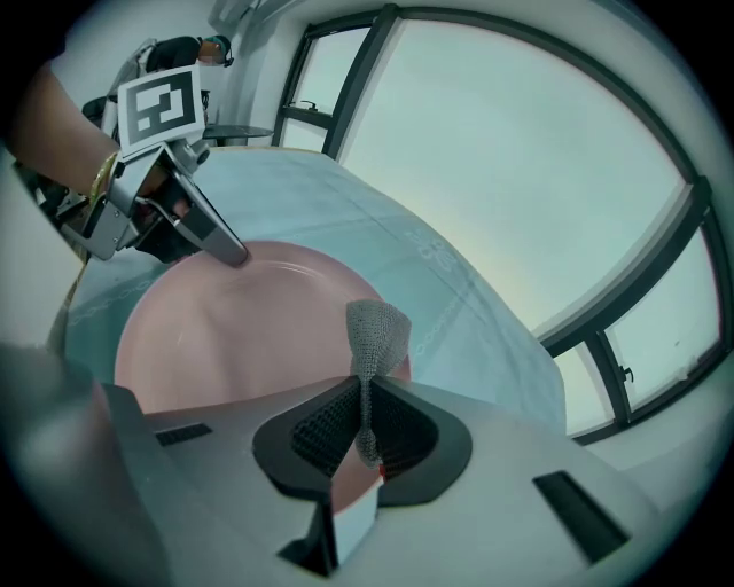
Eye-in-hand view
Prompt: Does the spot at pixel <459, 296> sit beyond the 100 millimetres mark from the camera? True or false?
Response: True.

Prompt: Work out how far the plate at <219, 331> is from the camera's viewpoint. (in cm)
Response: 13.0 centimetres.

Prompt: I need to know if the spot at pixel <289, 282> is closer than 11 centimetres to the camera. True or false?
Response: False.

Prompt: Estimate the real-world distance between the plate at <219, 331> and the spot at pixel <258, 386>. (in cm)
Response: 6.3 centimetres.

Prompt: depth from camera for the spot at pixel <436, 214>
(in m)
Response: 0.784 metres.

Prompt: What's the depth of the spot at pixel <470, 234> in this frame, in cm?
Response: 71.0 centimetres.

